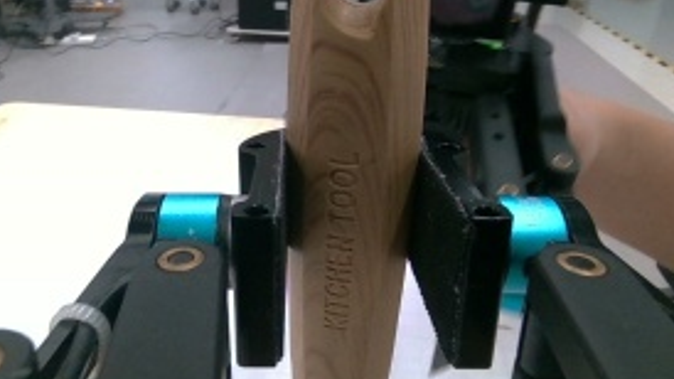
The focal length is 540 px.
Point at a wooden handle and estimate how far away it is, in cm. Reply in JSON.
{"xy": [357, 43], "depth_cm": 8.7}
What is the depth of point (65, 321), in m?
0.067
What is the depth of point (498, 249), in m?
0.077
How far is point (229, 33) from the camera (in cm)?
334.3
